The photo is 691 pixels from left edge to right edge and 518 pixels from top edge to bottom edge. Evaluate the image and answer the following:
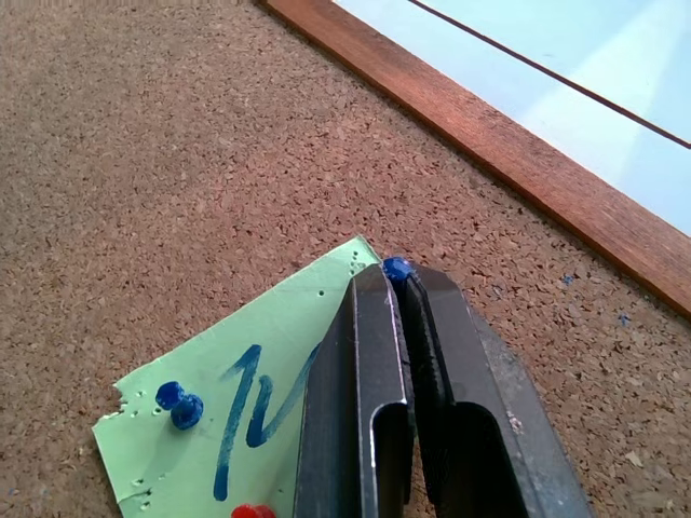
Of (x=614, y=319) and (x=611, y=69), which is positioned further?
(x=611, y=69)

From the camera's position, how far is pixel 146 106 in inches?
5.65

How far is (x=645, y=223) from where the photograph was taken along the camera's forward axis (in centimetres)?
10.7

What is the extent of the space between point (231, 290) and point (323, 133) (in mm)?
57

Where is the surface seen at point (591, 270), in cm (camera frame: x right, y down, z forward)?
(6.3, 0.3, 10.5)

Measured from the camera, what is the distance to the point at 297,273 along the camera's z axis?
4.35 inches

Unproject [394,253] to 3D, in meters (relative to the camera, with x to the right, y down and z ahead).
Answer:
(0.014, -0.001, 0.111)

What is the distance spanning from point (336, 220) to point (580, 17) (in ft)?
0.450

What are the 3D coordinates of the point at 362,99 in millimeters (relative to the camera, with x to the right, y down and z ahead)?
(7, -51, 137)

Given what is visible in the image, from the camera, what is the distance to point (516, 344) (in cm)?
9.8

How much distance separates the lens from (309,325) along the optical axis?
0.340 ft

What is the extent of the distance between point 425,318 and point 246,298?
0.053m

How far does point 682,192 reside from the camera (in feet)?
0.420

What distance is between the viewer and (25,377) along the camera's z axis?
10.4 centimetres

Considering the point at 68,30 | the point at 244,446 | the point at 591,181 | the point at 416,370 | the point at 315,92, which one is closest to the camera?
the point at 416,370

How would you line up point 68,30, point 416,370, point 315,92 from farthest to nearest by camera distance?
point 68,30
point 315,92
point 416,370

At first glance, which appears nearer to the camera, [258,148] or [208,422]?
[208,422]

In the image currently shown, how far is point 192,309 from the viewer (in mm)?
109

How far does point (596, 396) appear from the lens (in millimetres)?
92

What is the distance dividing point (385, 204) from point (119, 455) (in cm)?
8.9

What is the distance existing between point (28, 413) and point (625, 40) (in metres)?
0.226

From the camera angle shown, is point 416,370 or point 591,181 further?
point 591,181

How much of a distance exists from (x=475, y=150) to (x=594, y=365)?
6.4 cm
